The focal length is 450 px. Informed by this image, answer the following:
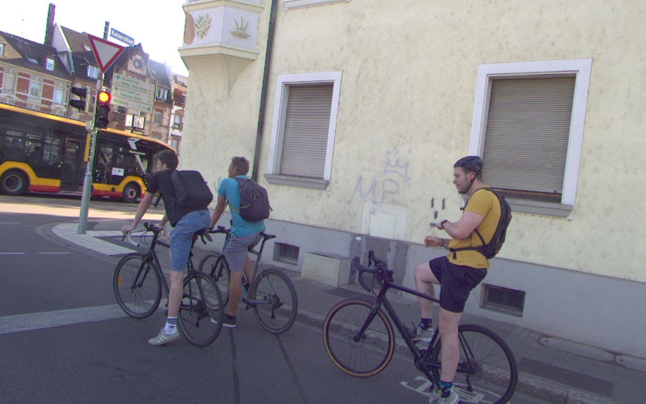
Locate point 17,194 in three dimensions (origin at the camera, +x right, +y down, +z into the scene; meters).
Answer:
(-12.23, -0.29, 19.11)

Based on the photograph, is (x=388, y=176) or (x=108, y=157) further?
(x=108, y=157)

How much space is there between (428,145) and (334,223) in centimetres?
216

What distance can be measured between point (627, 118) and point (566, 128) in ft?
2.50

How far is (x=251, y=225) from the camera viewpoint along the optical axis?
5127mm

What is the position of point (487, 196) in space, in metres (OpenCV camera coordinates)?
(1.26, -0.04, 3.35)

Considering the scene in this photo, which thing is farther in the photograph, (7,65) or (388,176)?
(7,65)

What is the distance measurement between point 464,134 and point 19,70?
59430 millimetres

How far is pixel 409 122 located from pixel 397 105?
0.35 metres

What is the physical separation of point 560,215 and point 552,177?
1.92ft

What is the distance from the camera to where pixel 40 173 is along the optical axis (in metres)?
18.5

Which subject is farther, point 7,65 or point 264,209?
point 7,65

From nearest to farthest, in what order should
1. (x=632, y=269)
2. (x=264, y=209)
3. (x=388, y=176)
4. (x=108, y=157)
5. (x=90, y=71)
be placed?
(x=264, y=209) → (x=632, y=269) → (x=388, y=176) → (x=108, y=157) → (x=90, y=71)

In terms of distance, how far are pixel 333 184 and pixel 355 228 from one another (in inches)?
34.8

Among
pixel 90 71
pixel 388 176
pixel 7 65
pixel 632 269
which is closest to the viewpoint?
pixel 632 269

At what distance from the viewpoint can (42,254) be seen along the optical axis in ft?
26.3

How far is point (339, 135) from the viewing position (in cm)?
808

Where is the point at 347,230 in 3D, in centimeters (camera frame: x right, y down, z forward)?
(43, 49, 791)

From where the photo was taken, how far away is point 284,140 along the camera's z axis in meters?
9.01

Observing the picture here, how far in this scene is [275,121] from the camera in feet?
29.4

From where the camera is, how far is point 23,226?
1098 cm

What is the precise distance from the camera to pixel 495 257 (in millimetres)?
3434

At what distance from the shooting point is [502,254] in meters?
3.50
